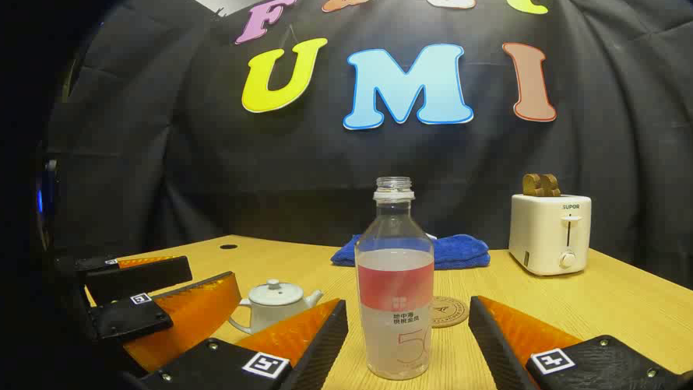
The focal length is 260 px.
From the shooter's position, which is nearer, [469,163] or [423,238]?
[423,238]

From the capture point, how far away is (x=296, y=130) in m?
0.684

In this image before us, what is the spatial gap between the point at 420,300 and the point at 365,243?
0.193ft

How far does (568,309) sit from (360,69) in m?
0.766

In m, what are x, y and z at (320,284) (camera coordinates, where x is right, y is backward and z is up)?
(-0.052, -0.411, -0.176)

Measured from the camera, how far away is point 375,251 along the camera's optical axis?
15.6 centimetres

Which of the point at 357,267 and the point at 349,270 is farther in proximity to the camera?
the point at 349,270

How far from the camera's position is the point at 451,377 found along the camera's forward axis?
151mm

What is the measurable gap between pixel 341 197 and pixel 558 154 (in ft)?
1.974

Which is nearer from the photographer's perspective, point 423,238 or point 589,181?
point 423,238

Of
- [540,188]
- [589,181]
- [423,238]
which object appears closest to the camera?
[423,238]

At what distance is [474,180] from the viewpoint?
0.546 metres

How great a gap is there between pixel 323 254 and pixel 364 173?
25.1cm

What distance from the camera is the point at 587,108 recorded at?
0.416 metres

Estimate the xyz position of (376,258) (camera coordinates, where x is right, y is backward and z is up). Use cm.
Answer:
(1.8, -15.4, -4.6)

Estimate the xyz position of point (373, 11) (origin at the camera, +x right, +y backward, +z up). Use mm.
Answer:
(39, -620, 700)

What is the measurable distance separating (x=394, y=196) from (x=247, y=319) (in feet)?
0.951

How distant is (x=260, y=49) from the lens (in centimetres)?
74.6

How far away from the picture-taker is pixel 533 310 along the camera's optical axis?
22.4 centimetres

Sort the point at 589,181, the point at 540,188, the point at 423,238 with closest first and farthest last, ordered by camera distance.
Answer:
the point at 423,238 → the point at 540,188 → the point at 589,181

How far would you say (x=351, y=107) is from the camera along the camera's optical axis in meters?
0.634

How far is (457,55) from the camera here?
0.539 m

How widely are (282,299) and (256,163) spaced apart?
60.6 cm
